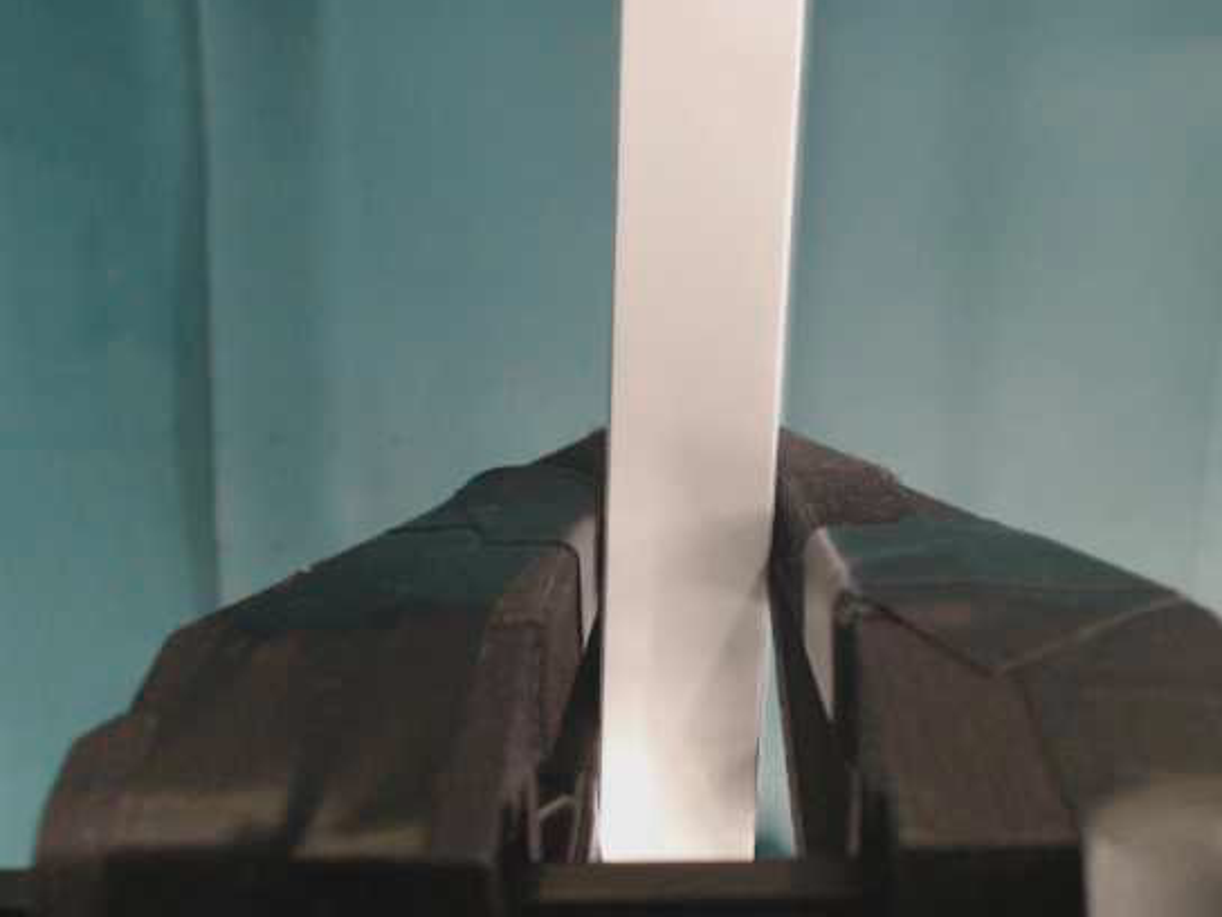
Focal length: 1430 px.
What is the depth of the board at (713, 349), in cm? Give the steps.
Real size: about 1.4 cm
Endpoints: (614, 347), (785, 352)
Size in pixels = sqrt((785 - 614)^2 + (352 - 347)^2) = 171 px
Depth = focal length * real size / size in pixels = 1430 * 1.4 / 171 = 11.7 cm
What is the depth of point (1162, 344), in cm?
46.9
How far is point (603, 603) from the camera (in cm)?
12.7
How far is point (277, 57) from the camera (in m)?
0.448
